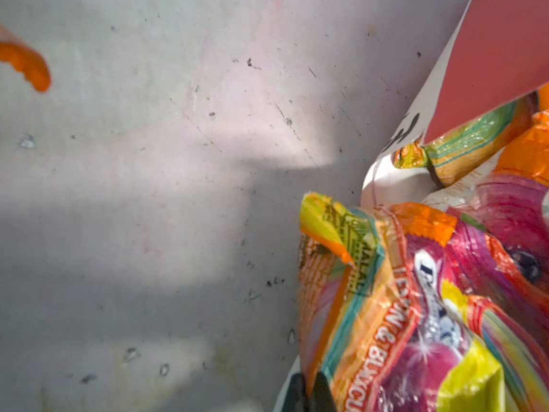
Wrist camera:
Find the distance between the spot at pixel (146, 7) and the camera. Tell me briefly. 12.0 centimetres.
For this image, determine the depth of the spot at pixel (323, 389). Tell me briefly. The camera is 7.4 centimetres from the spot at pixel (323, 389).
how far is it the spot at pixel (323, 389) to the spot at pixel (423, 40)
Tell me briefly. Somewhere around 18.1 centimetres.
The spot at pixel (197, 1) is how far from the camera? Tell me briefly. It's roughly 12.8 centimetres from the lens.
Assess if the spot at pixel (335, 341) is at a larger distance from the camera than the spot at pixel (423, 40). No
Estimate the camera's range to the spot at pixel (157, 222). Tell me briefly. I'd estimate 11.0 centimetres.
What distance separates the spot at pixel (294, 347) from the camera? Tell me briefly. Somewhere near 12.1 centimetres.
